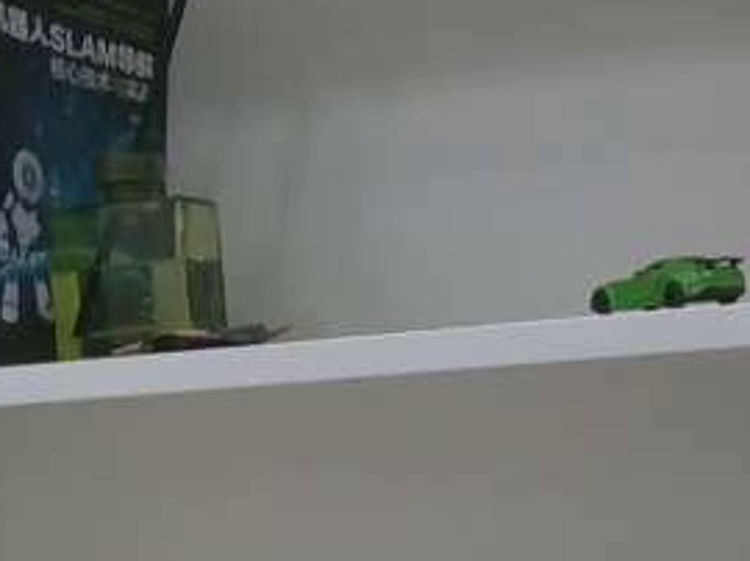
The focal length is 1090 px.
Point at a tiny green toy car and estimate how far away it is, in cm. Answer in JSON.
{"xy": [676, 281], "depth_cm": 50.0}
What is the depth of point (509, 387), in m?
0.709
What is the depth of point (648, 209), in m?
0.687
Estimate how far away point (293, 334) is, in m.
0.736
